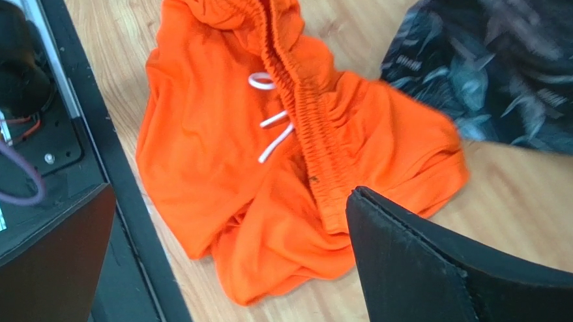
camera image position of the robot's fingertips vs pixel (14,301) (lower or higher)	Higher.
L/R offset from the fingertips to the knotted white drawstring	1.3 in right.
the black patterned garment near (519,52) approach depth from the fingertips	8.4 in.
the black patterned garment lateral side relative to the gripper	Right.
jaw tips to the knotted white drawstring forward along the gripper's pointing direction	10.6 in.
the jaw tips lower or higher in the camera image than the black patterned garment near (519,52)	Lower.
